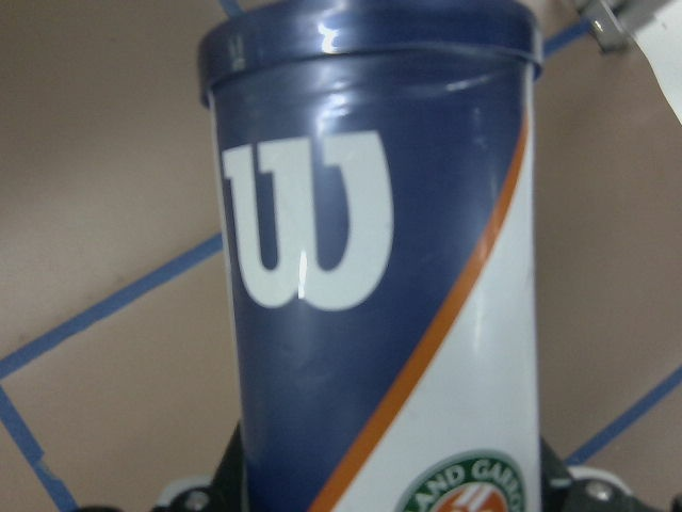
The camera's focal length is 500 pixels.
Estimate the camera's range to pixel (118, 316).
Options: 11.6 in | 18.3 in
11.6 in
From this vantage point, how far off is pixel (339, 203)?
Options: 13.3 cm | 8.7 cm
8.7 cm
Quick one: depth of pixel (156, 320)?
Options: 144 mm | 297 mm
297 mm
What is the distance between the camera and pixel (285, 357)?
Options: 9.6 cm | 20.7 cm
9.6 cm
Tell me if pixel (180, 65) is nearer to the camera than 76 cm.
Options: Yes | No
Yes
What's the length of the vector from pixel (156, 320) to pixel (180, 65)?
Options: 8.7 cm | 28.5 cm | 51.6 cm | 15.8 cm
15.8 cm
